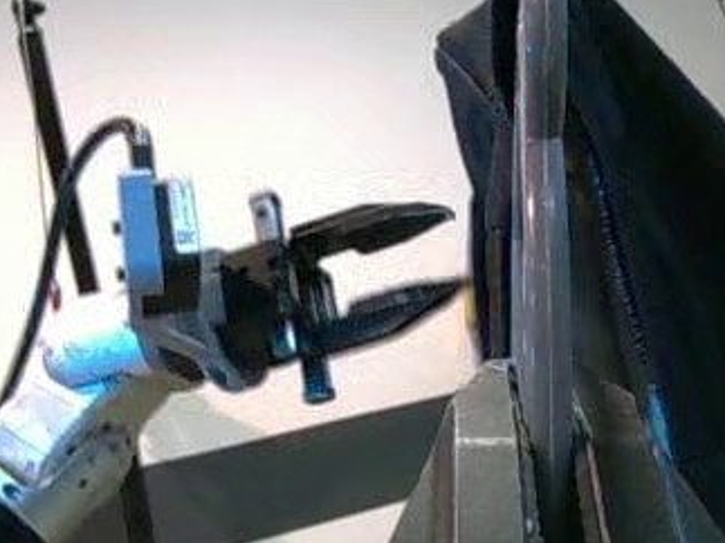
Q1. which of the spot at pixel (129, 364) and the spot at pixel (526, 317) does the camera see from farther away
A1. the spot at pixel (129, 364)

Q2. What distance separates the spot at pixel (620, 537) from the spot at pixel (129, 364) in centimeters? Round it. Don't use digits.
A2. thirty-six centimetres

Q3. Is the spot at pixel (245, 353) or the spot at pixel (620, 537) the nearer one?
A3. the spot at pixel (620, 537)

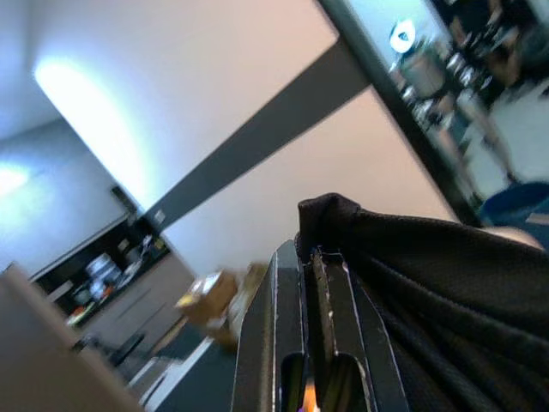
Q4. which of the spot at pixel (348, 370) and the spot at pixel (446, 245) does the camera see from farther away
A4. the spot at pixel (446, 245)

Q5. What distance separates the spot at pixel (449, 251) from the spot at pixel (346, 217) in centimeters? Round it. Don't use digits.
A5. three centimetres

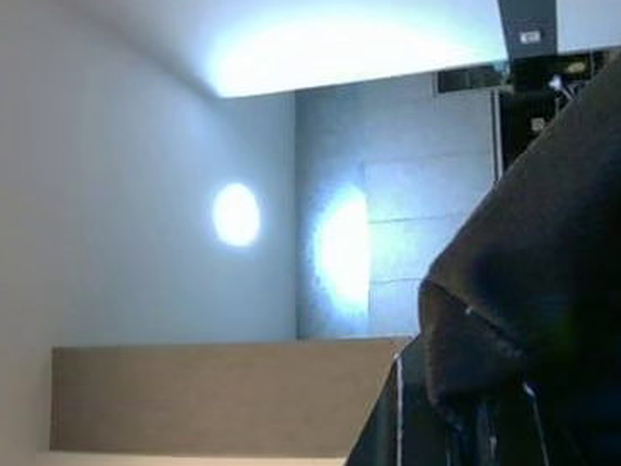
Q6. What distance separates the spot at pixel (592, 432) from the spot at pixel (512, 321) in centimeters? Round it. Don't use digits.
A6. two centimetres

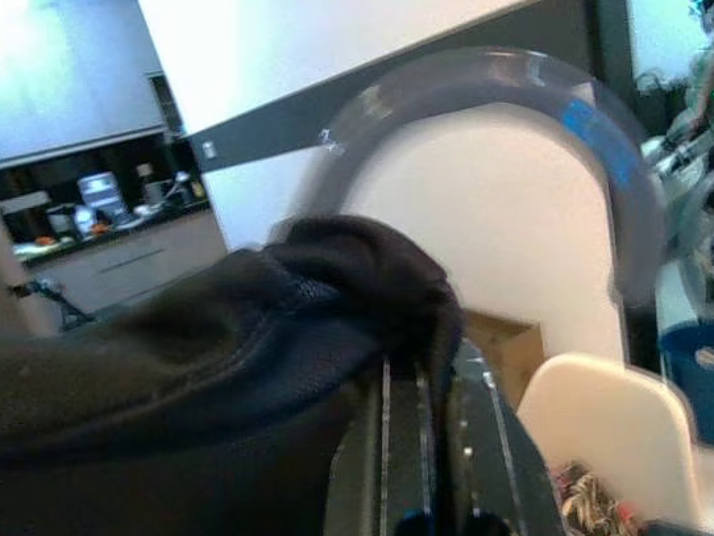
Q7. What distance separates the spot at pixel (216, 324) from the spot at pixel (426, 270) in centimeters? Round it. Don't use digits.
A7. four centimetres

